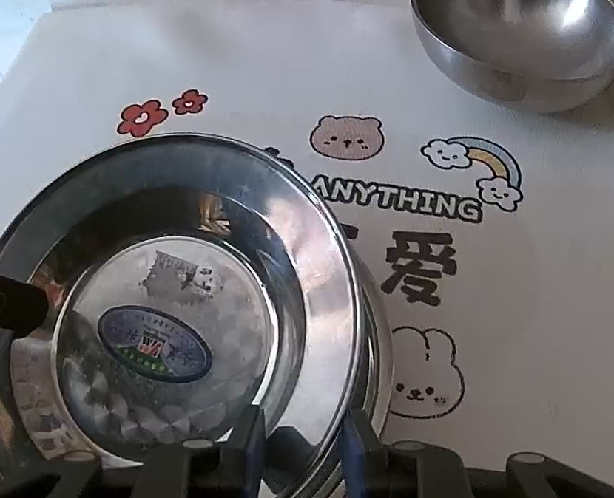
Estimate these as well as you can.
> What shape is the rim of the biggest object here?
Round, like a circle
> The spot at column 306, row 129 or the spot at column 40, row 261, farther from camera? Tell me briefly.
That would be the spot at column 306, row 129.
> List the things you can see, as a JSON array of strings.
["stacked metal plates", "metal bowl", "white mat with cartoon prints", "black gripper parts"]
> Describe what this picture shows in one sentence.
Shiny metal plates are stacked on a white surface printed with cartoon animals, flowers and a rainbow, with a metal bowl at the top right and black gripper parts at the bottom.
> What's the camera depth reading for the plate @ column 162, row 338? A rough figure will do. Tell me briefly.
183 mm from the camera.
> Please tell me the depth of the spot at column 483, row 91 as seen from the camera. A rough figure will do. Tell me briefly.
Somewhere near 265 mm.
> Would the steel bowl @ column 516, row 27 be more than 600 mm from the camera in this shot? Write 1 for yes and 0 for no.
0
